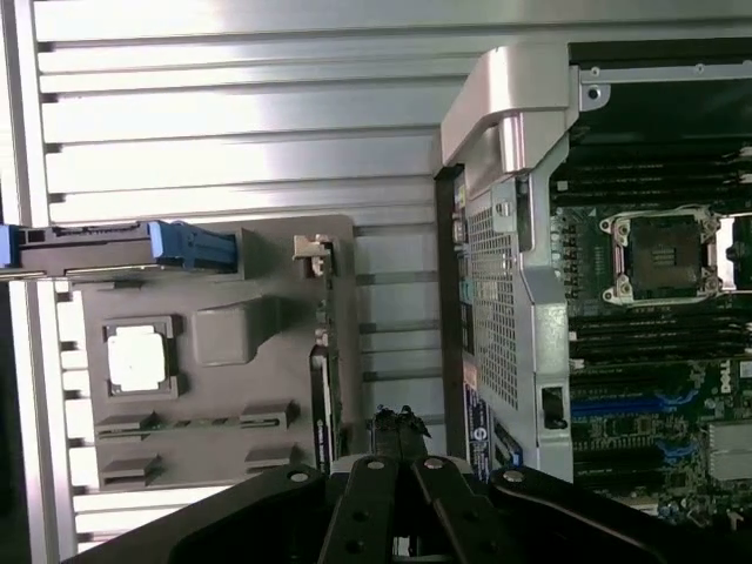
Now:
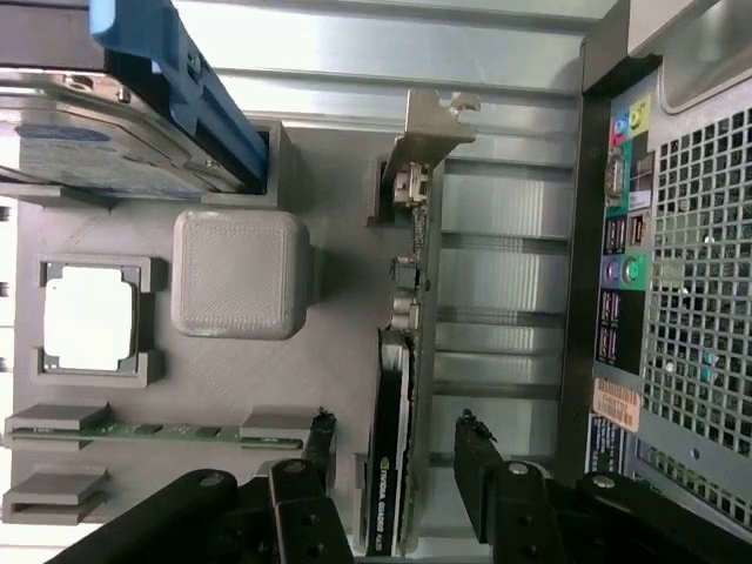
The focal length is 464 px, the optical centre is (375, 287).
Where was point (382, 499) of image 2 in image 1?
[321, 443]
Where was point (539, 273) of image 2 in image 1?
[425, 294]
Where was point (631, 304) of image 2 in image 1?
[470, 313]
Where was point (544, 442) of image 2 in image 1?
[439, 405]
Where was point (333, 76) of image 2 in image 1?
[274, 182]
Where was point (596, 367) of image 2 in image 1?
[463, 352]
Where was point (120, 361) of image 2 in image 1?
[159, 383]
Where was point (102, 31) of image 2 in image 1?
[157, 256]
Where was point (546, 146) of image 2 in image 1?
[421, 209]
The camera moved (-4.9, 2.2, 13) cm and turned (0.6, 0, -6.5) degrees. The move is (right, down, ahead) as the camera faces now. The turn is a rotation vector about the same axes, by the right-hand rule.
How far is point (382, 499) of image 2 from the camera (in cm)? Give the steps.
Same point in image 1: (321, 443)
Lens distortion: small
With the camera's turn undone = (321, 443) rotated by (-0.6, 0, 6.5) degrees = (303, 441)
Shift in x = 303 - 382 = -79 px
Pixels from centre = 303 - 375 = -72 px
Depth = (focal length * move right - pixels from centre * move ahead) / shift = (464 * (-4.9) - (-72) * 13) / (-79) = (-2273.6 - (-936)) / (-79) = -1337.6 / (-79) = 16.9 cm
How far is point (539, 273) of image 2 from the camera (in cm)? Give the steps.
Same point in image 1: (425, 294)
Lens distortion: small
With the camera's turn undone = (425, 294) rotated by (-0.6, 0, 6.5) degrees = (424, 304)
Shift in x = 424 - 539 = -115 px
Pixels from centre = 424 - 375 = 49 px
Depth = (focal length * move right - pixels from centre * move ahead) / shift = (464 * (-4.9) - 49 * 13) / (-115) = (-2273.6 - 637) / (-115) = -2910.6 / (-115) = 25.3 cm
